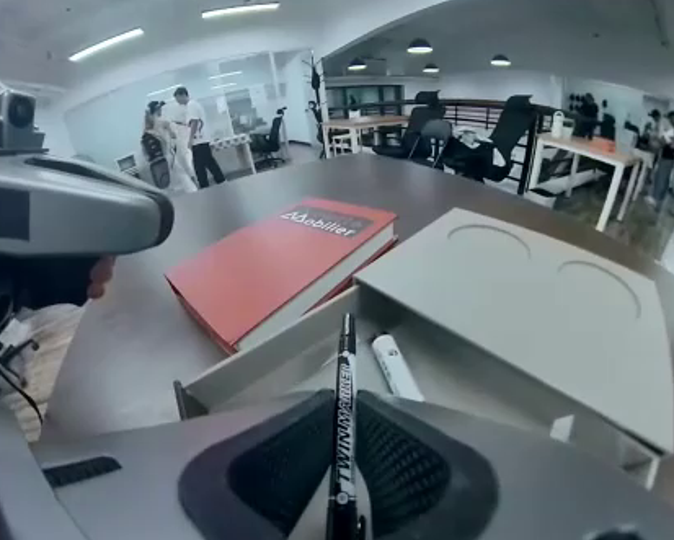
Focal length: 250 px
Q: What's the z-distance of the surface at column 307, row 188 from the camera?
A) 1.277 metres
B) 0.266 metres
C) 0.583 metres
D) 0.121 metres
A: C) 0.583 metres
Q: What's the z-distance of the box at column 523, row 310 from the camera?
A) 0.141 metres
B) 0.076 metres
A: A) 0.141 metres
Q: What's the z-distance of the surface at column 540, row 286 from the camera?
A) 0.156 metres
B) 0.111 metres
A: A) 0.156 metres
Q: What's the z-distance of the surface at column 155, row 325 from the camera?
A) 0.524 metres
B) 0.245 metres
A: B) 0.245 metres
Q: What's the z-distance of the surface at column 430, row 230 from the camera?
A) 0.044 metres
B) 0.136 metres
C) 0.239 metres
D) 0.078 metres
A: C) 0.239 metres
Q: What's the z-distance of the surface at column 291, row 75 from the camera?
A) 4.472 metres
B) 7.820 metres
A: A) 4.472 metres
